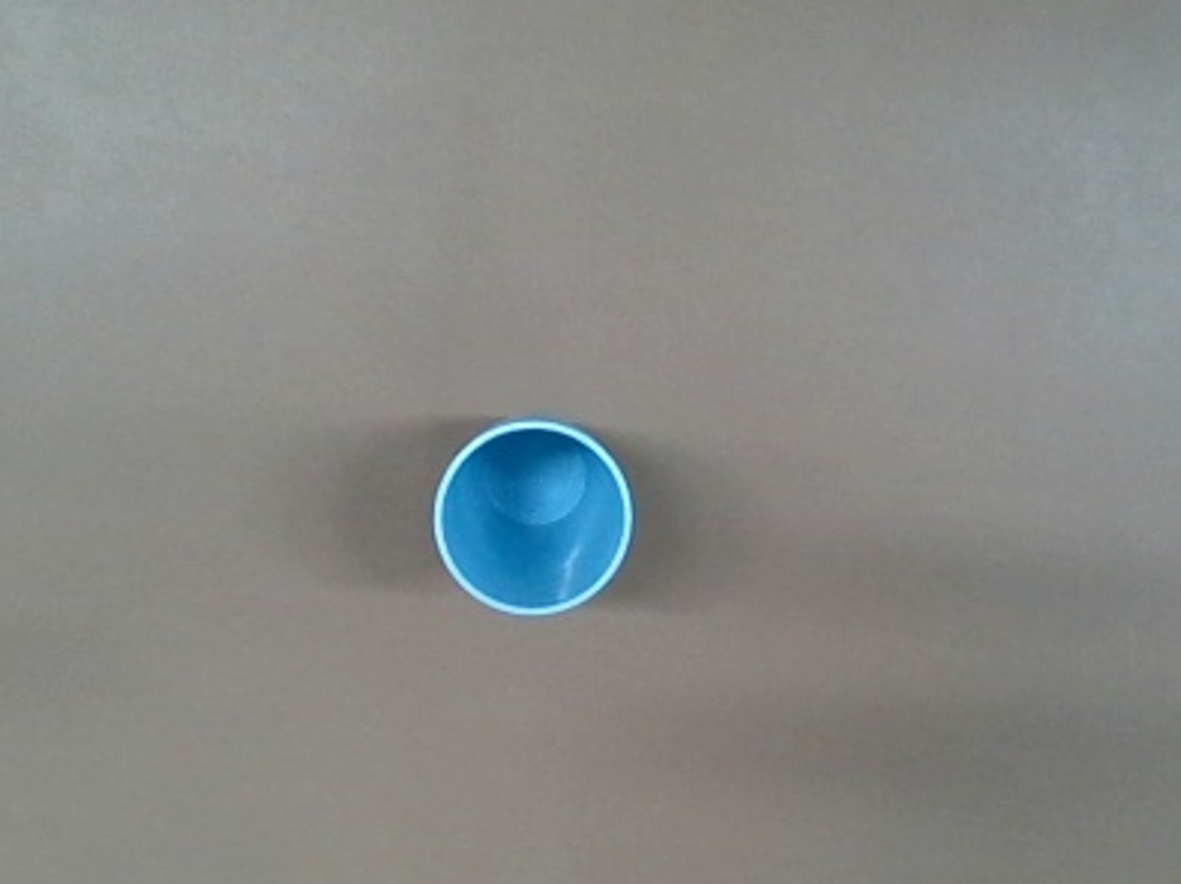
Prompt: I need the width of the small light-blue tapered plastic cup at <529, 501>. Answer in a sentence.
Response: The width across the small light-blue tapered plastic cup at <529, 501> works out to 8.6 cm.

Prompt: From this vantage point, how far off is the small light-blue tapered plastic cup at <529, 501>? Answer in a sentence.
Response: The distance between the lens and the small light-blue tapered plastic cup at <529, 501> is 56.2 cm.

